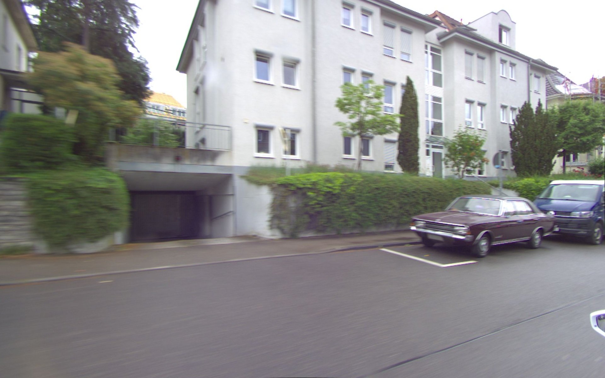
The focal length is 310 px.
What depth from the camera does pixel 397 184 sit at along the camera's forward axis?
420 inches

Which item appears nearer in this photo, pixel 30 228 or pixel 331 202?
pixel 30 228

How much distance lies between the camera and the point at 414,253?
7.44 meters

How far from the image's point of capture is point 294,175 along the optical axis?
9.22m

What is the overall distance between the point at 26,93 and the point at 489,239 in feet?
69.1

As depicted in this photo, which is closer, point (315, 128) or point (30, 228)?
point (30, 228)

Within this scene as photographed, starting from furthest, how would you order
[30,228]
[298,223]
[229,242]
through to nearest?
[298,223] → [229,242] → [30,228]

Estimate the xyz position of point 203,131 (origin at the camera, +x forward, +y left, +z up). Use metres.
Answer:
(14.37, 4.72, 2.65)

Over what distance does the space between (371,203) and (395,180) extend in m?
1.33

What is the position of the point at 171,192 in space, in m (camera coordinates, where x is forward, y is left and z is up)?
(17.67, 7.60, -0.10)

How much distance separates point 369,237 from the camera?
9.46 meters

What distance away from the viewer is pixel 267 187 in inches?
356

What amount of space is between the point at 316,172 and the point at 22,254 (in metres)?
7.08

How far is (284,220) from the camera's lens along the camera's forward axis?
354 inches

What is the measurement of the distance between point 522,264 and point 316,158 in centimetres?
820

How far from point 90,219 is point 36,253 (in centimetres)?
109

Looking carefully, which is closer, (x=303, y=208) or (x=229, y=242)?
(x=229, y=242)

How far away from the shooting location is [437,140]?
1700 cm

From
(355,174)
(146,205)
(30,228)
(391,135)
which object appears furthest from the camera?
(146,205)

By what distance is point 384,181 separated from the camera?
411 inches

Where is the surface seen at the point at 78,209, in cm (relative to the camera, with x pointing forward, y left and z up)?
(648, 472, -38)

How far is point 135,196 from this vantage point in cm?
1682

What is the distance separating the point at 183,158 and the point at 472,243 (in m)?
9.18
